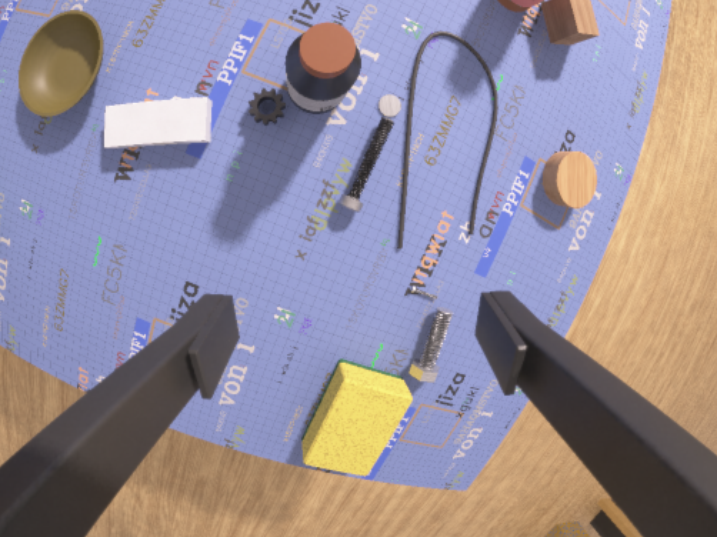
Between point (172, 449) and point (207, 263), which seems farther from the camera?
point (172, 449)

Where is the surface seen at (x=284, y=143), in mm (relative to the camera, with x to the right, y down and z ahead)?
(-57, -97, 275)

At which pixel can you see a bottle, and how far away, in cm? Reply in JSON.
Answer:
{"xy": [323, 67], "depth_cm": 17.7}

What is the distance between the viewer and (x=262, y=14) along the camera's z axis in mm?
244

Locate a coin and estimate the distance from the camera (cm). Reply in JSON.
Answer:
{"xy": [389, 106], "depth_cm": 27.9}

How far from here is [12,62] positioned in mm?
203

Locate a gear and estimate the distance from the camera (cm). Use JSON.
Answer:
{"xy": [260, 100], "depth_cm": 25.6}

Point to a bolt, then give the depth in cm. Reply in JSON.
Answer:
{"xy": [367, 164], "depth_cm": 27.7}

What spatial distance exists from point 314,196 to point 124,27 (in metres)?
0.225

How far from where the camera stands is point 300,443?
349 millimetres

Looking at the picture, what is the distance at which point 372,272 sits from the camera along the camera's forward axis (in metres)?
0.314

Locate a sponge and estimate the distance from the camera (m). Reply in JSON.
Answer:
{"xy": [354, 419], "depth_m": 0.306}

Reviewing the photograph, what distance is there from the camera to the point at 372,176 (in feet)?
0.962

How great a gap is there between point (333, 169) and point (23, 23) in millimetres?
346

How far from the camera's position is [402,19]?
0.858 feet

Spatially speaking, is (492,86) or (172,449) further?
(172,449)

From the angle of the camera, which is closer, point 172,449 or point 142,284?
point 142,284

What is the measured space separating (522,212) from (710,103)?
1833mm

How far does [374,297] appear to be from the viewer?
32.1cm

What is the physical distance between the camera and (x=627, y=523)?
4.608ft

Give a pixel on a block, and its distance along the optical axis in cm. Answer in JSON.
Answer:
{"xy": [157, 123], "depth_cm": 23.7}

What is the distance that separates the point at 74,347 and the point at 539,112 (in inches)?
19.57

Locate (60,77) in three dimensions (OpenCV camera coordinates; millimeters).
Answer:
(-256, -161, 219)
